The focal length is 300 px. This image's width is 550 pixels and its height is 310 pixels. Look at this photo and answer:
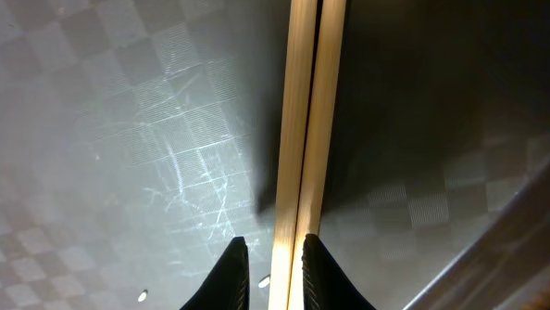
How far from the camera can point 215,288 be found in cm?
6.4

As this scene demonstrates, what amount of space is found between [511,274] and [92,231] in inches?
5.94

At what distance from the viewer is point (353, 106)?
0.297ft

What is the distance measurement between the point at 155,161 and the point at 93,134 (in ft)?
0.07

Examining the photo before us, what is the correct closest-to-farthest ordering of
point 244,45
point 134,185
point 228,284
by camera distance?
point 228,284, point 244,45, point 134,185

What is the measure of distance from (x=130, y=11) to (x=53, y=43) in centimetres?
2.8

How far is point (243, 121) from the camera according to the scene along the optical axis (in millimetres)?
95

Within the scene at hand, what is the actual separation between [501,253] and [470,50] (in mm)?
68

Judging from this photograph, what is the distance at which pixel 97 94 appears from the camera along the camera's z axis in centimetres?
9.6

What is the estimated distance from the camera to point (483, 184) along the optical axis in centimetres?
9.6

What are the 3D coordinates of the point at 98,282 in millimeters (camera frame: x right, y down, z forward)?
(-75, 54, 128)

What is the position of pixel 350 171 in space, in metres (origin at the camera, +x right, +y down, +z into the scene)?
(0.025, 0.005, 0.099)

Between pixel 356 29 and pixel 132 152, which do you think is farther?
pixel 132 152

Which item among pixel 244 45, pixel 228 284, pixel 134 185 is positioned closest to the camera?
pixel 228 284

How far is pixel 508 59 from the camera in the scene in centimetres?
8.2

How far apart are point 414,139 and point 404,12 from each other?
0.121 feet

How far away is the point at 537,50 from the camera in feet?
0.26

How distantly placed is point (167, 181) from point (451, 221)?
9.9 centimetres

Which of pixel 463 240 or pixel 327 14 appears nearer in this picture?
pixel 327 14

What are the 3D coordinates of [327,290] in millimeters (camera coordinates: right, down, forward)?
(11, 28, 62)

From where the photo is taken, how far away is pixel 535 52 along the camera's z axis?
0.264 ft

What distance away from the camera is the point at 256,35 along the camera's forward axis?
3.35 inches
